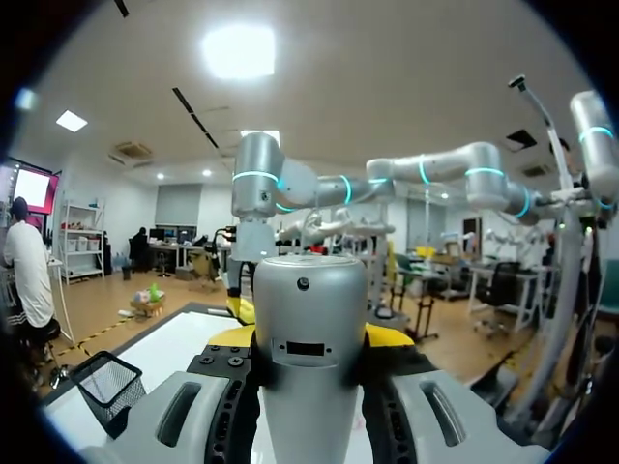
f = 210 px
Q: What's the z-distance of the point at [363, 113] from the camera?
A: About 7.3 ft.
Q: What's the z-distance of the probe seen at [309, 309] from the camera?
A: About 0.2 ft.
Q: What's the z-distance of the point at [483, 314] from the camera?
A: About 7.2 ft.
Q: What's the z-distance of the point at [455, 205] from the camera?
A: About 14.2 ft.
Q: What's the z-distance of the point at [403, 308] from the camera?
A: About 9.3 ft.
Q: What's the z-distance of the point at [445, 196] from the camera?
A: About 13.9 ft.
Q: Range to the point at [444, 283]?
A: About 11.6 ft.
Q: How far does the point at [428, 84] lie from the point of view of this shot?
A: About 4.6 ft.
